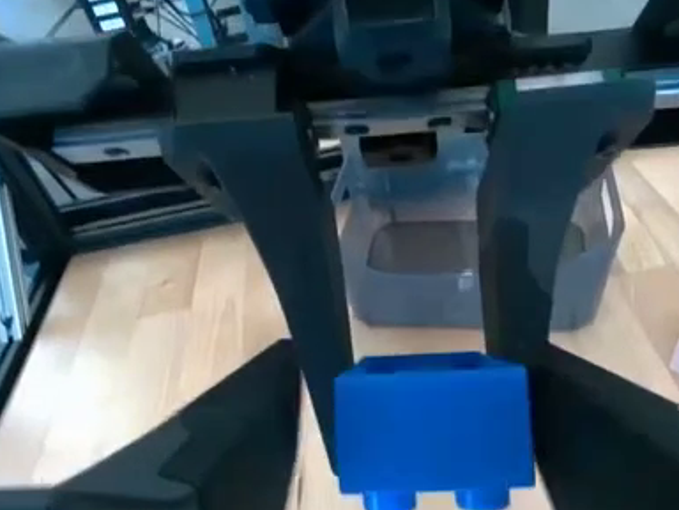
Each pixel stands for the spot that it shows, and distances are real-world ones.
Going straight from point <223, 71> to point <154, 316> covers 39.2 cm.
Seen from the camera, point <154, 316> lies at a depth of 47.2 cm.
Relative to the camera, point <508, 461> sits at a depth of 8.6 cm.
